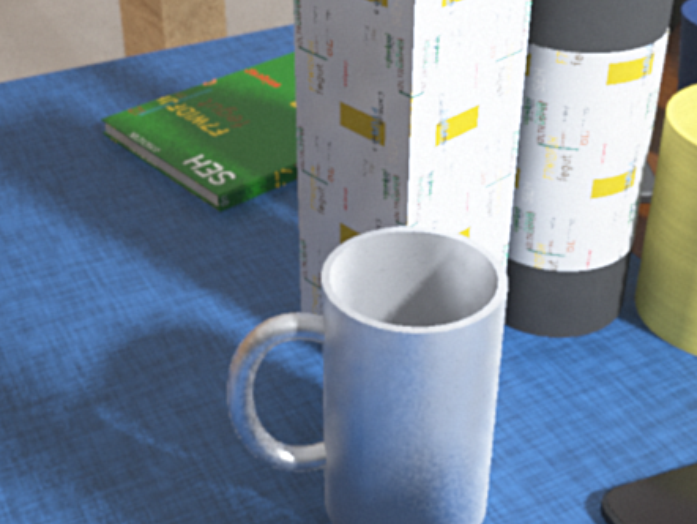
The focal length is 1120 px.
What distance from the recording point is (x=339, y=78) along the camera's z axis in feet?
1.505

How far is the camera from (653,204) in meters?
0.540

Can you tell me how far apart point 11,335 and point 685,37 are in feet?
1.356

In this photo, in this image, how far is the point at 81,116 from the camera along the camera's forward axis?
2.470 ft

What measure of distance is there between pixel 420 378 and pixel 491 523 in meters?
0.099

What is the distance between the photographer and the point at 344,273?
1.388 ft

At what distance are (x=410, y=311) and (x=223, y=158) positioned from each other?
10.47 inches

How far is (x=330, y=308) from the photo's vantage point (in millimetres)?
393

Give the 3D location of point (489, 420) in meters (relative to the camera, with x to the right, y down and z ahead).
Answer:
(0.053, 0.059, 0.421)

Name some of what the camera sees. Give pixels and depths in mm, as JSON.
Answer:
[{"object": "mug", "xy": [395, 389], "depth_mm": 390}]

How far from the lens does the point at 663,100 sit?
2.532ft

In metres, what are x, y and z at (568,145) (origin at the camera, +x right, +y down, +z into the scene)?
(0.097, -0.051, 0.494)

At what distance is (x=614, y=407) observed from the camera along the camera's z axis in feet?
1.677

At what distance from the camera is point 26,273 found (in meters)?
0.598
